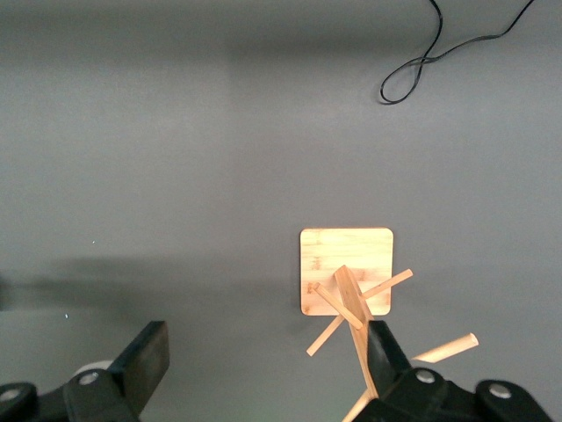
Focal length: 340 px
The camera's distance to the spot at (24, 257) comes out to 24.8 inches.
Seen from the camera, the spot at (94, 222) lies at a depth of 24.2 inches.
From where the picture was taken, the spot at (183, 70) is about 22.3 inches away.
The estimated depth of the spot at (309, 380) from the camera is 25.6 inches.
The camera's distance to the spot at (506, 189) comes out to 22.8 inches.
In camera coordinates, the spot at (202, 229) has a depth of 24.0 inches.
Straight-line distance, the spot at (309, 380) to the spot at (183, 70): 23.9 inches.
